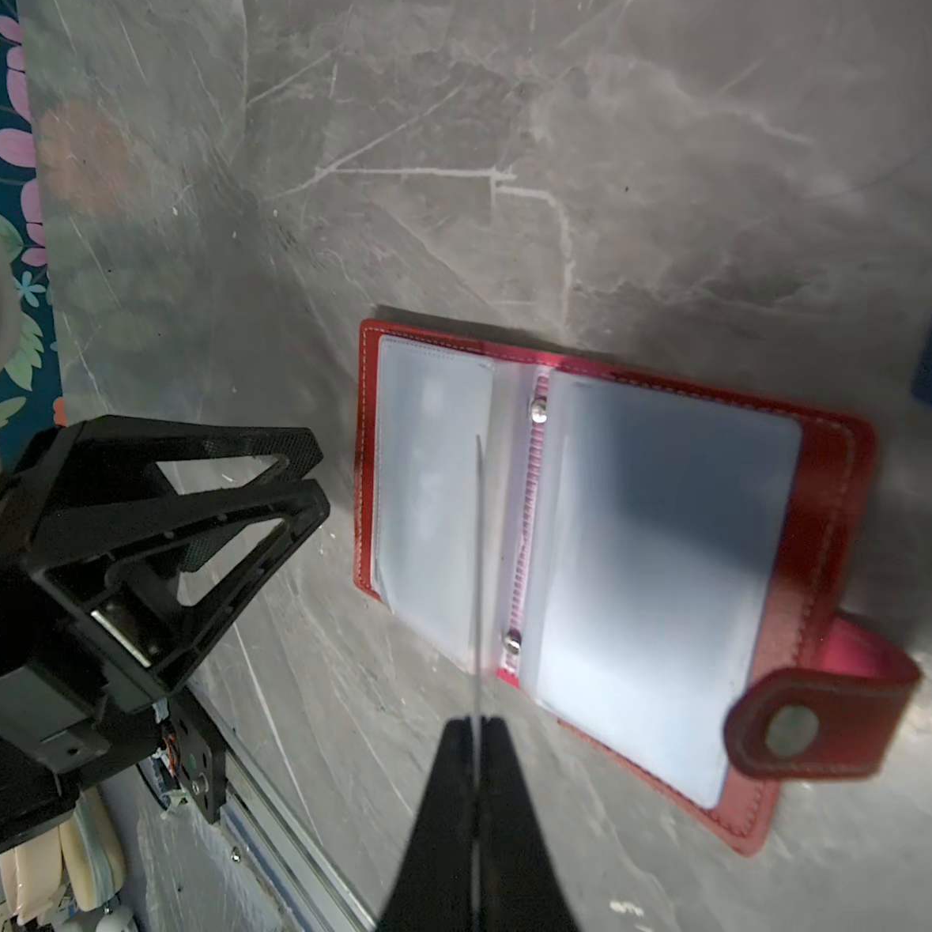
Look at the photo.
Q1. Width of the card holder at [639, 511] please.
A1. 10.2 centimetres

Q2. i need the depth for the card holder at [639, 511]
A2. 13.8 centimetres

